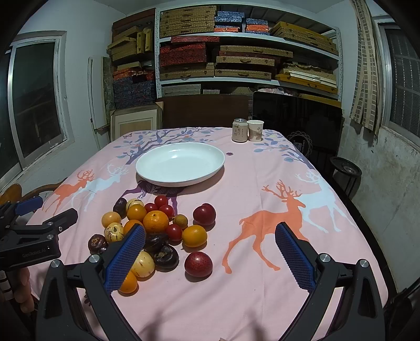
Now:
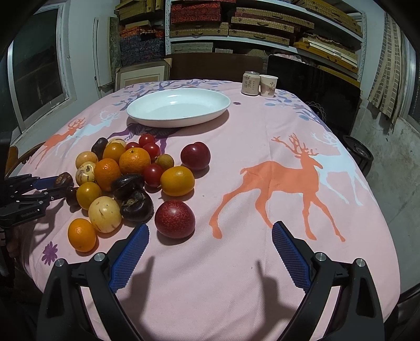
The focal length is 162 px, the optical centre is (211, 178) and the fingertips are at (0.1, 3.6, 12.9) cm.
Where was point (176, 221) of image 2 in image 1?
[201, 266]
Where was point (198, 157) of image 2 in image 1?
[207, 216]
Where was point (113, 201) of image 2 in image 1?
[147, 254]
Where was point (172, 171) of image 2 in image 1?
[190, 229]
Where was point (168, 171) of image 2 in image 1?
[187, 230]
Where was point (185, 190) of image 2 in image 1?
[201, 242]
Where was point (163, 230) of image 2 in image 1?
[192, 272]
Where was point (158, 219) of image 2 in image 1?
[188, 266]
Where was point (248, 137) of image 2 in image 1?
[242, 189]
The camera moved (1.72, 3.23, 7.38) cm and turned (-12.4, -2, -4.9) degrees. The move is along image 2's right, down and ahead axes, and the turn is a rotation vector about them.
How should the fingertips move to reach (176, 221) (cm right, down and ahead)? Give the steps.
Same point in image 1: (201, 266)
Lens distortion: noticeable, but triangulation still works here
Without the rotation = (201, 266) rotated by (12.4, 2, 4.9) degrees = (202, 224)
Disparity in x = 202 - 176 = 26 px
Pixels from centre = 202 - 211 = -9 px
Depth = (focal length * move right - pixels from centre * move ahead) / disparity = (162 * 1.72 - (-9) * 7.38) / 26 = (278.64 - (-66.42)) / 26 = 345.06 / 26 = 13.3 cm
Right of the camera = (x - centre x) * depth / focal length = (176 - 211) * 13.3 / 162 = -2.9 cm
Down from the camera = (y - centre y) * depth / focal length = (221 - 178) * 13.3 / 162 = 3.5 cm
Offset = (right, down, depth) - fingertips = (-2.9, 3.5, 13.3) - (0.1, 3.6, 12.9) = (-3.0, -0.1, 0.4) cm
Between the fingers? maybe
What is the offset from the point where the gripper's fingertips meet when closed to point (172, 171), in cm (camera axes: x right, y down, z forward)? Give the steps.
Same point in image 1: (190, 229)
Lens distortion: small
Without the rotation = (190, 229) rotated by (12.4, 2, 4.9) degrees = (194, 191)
Disparity in x = 194 - 172 = 22 px
Pixels from centre = 194 - 211 = -17 px
Depth = (focal length * move right - pixels from centre * move ahead) / disparity = (162 * 1.72 - (-17) * 7.38) / 22 = (278.64 - (-125.46)) / 22 = 404.1 / 22 = 18.4 cm
Right of the camera = (x - centre x) * depth / focal length = (172 - 211) * 18.4 / 162 = -4.4 cm
Down from the camera = (y - centre y) * depth / focal length = (171 - 178) * 18.4 / 162 = -0.8 cm
Offset = (right, down, depth) - fingertips = (-4.4, -0.8, 18.4) - (0.1, 3.6, 12.9) = (-4.5, -4.4, 5.5) cm
Between the fingers? no
